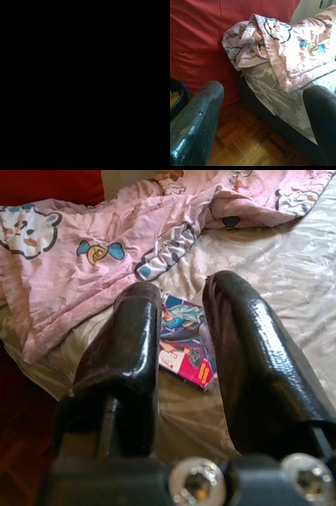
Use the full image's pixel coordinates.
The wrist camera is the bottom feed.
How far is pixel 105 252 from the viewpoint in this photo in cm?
67.2

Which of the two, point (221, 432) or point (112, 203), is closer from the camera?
point (221, 432)

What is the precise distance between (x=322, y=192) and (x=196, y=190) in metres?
0.386

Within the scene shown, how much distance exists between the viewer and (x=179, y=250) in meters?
0.660

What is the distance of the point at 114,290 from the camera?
1.927 feet

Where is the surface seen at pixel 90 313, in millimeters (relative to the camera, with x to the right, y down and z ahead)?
(-152, -48, 556)

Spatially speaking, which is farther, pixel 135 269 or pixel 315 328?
pixel 135 269

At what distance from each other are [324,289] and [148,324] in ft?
1.826

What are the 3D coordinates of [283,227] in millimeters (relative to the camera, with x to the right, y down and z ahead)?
(301, -291, 715)

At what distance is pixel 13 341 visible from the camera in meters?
0.649

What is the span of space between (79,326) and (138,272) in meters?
0.175

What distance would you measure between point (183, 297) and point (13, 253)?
0.416 metres

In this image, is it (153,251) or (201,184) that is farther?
(201,184)

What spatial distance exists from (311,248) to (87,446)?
0.705m

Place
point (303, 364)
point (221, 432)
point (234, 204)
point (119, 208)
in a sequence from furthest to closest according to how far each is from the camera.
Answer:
1. point (119, 208)
2. point (234, 204)
3. point (221, 432)
4. point (303, 364)

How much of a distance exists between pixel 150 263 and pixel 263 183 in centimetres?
55.0

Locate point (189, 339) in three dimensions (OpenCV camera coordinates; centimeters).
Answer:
(3.5, 0.3, 46.8)

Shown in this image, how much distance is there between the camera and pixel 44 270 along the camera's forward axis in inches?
25.43

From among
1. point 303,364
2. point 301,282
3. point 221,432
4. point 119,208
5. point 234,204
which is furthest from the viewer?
point 119,208

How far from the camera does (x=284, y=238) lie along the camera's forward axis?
0.678 meters

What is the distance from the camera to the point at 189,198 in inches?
29.32

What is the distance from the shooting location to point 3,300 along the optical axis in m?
0.643

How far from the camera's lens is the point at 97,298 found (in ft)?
1.893
